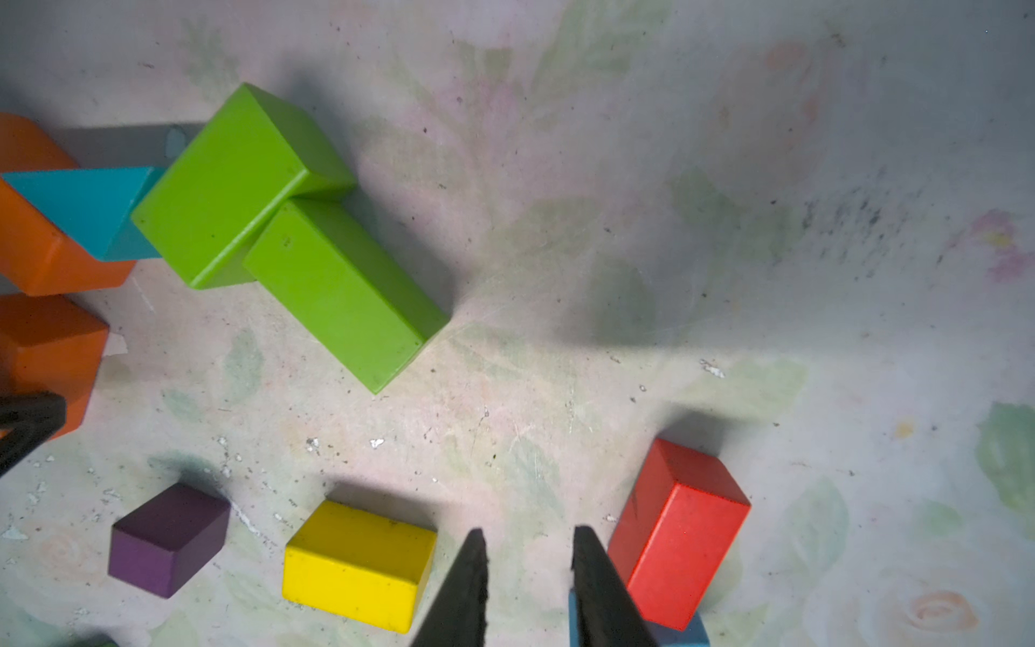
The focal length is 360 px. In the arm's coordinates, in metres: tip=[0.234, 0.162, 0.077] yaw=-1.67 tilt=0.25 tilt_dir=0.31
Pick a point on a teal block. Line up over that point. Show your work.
Teal block: at (88, 200)
Where the gripper would land: (536, 416)
Offset right in the picture ≈ -0.149 m
Offset up in the picture ≈ 0.082 m
Picture right, in the arm's axes = (cos(yaw), sin(yaw)) = (cos(-1.67), sin(-1.67)) = (-0.099, -0.995)
Picture up, in the arm's axes = (-sin(yaw), cos(yaw)) = (0.995, -0.099)
Move = offset right * picture right + offset up * picture up = -0.149 * (-0.099, -0.995) + 0.082 * (0.995, -0.099) = (0.096, 0.140) m
Goal = tip + move = (0.234, 0.162) + (0.096, 0.140) = (0.330, 0.302) m
Distance to move = sqrt(0.096^2 + 0.140^2) = 0.170 m
Lined up before moving (within 0.02 m)? 0.170 >= 0.02, so no
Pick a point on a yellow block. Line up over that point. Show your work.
Yellow block: at (357, 558)
Where the gripper would land: (536, 416)
Offset right in the picture ≈ -0.075 m
Offset up in the picture ≈ -0.055 m
Picture right, in the arm's axes = (cos(yaw), sin(yaw)) = (cos(-1.67), sin(-1.67)) = (-0.099, -0.995)
Picture up, in the arm's axes = (-sin(yaw), cos(yaw)) = (0.995, -0.099)
Move = offset right * picture right + offset up * picture up = -0.075 * (-0.099, -0.995) + (-0.055) * (0.995, -0.099) = (-0.047, 0.080) m
Goal = tip + move = (0.234, 0.162) + (-0.047, 0.080) = (0.187, 0.242) m
Distance to move = sqrt((-0.047)^2 + 0.080^2) = 0.093 m
Lined up before moving (within 0.02 m)? 0.093 >= 0.02, so no
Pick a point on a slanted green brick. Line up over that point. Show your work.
Slanted green brick: at (318, 261)
Where the gripper would land: (536, 416)
Offset right in the picture ≈ -0.072 m
Offset up in the picture ≈ 0.064 m
Picture right, in the arm's axes = (cos(yaw), sin(yaw)) = (cos(-1.67), sin(-1.67)) = (-0.099, -0.995)
Picture up, in the arm's axes = (-sin(yaw), cos(yaw)) = (0.995, -0.099)
Move = offset right * picture right + offset up * picture up = -0.072 * (-0.099, -0.995) + 0.064 * (0.995, -0.099) = (0.071, 0.065) m
Goal = tip + move = (0.234, 0.162) + (0.071, 0.065) = (0.305, 0.227) m
Distance to move = sqrt(0.071^2 + 0.065^2) = 0.096 m
Lined up before moving (within 0.02 m)? 0.096 >= 0.02, so no
